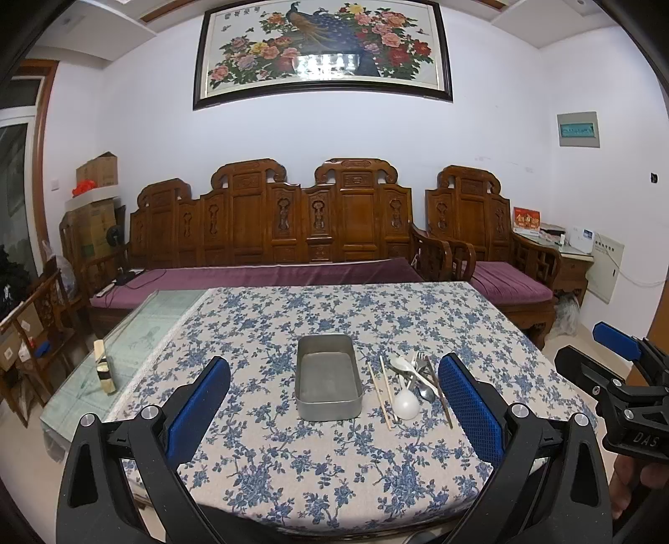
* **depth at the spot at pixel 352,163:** 149.5 cm
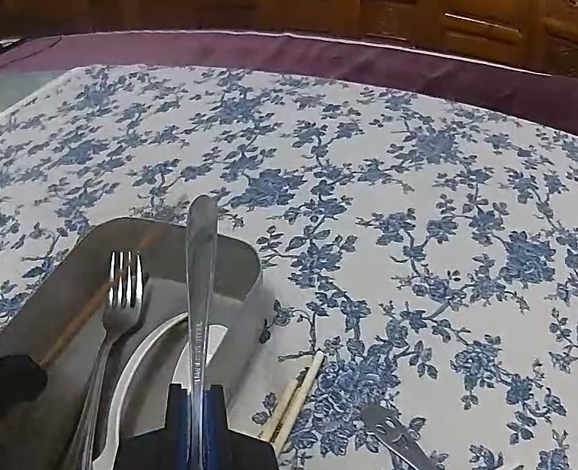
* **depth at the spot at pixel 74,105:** 59.7 cm
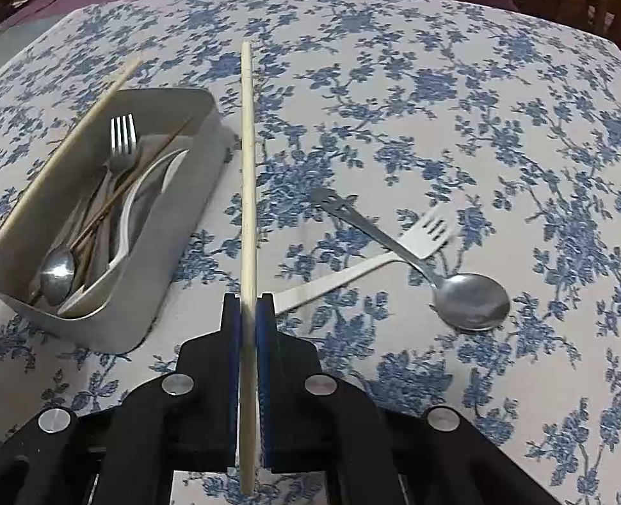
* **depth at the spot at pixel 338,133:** 32.8 cm
